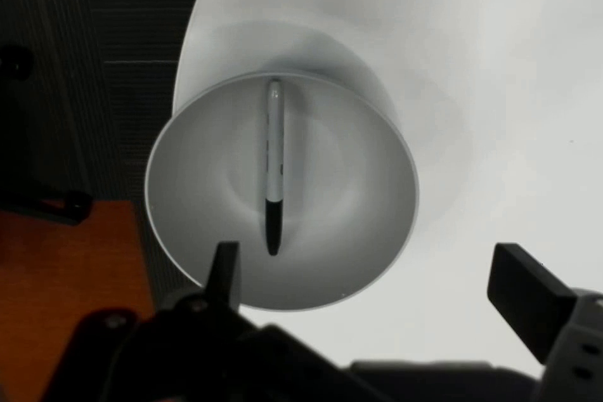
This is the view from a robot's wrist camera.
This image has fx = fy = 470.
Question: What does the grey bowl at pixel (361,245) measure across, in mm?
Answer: 172 mm.

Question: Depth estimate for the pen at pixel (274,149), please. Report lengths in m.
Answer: 0.317 m.

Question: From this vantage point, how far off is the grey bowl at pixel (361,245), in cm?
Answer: 34.3 cm.

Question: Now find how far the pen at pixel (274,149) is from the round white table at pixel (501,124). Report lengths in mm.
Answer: 160 mm.

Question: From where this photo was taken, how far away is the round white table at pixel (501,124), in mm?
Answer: 326 mm.

